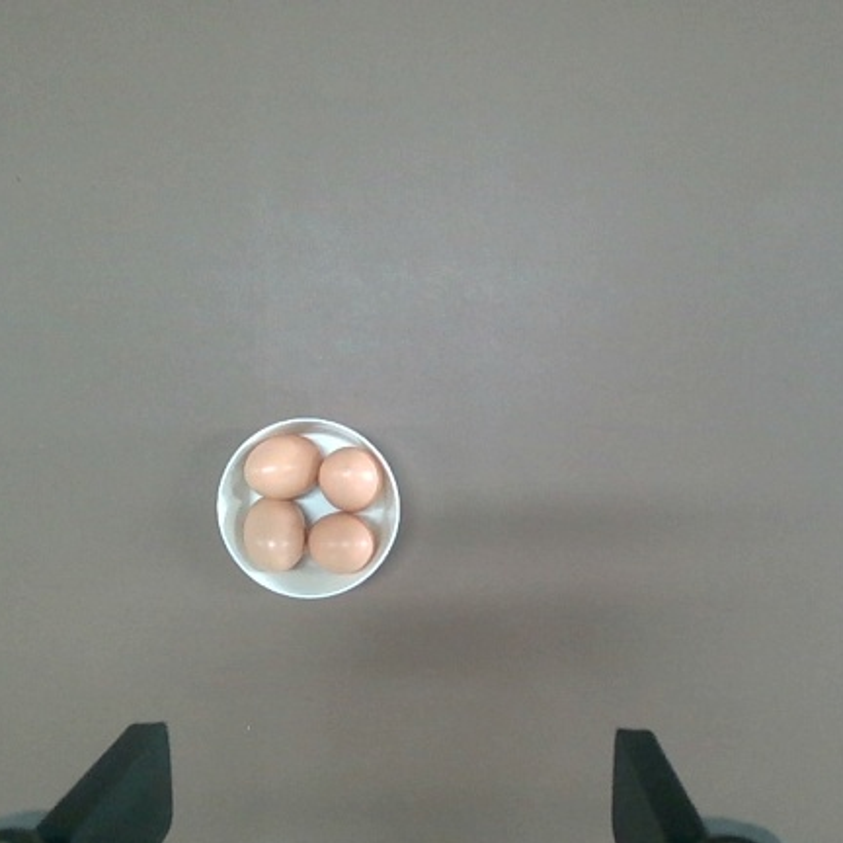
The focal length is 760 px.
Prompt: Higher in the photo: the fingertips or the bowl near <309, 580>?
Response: The bowl near <309, 580>

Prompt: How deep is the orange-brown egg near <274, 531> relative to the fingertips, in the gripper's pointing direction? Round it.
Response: Around 33 centimetres

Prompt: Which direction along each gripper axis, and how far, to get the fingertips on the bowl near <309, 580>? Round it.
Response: Left 8 centimetres, then down 5 centimetres, then forward 34 centimetres

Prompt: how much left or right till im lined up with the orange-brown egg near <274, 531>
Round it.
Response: Left 10 centimetres

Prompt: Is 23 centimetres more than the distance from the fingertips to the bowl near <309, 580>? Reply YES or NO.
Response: NO

